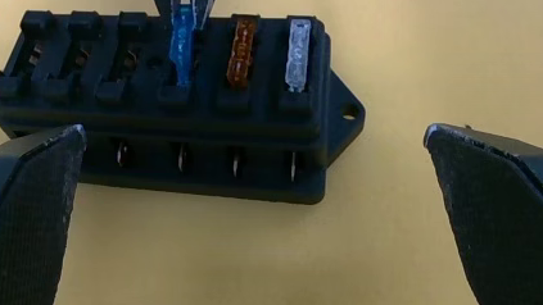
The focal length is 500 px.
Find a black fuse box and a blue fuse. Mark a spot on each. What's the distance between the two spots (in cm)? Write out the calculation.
Black fuse box: at (265, 140), depth ~ 12.2 cm
Blue fuse: at (182, 18), depth ~ 12.7 cm
Offset in the image plane ~ 3.6 cm
Depth offset = 12.7 - 12.2 = 0.5 cm
Distance = sqrt(offset in the image plane**2 + depth offset**2) = sqrt(3.6**2 + 0.5**2) = 3.6 cm
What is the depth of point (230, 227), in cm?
13.5
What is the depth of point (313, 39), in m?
0.126
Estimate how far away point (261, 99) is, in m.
0.122
